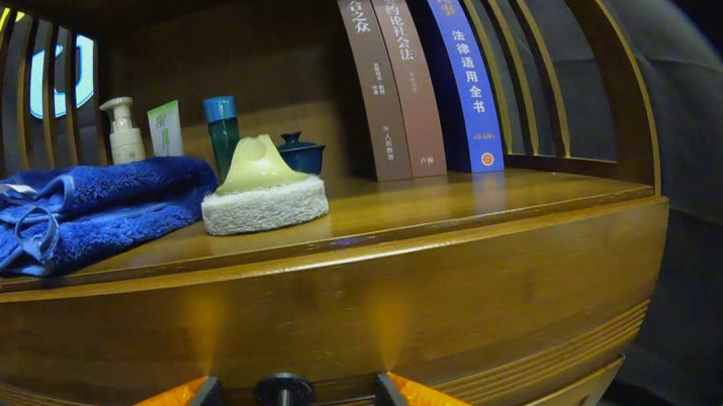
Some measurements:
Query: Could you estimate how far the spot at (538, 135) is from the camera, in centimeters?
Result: 31.4cm.
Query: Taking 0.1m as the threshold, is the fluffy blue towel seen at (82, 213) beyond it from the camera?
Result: Yep.
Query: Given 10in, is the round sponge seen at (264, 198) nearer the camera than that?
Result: Yep.
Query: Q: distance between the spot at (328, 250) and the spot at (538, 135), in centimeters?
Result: 29.6cm.
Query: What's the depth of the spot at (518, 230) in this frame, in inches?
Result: 5.2in.
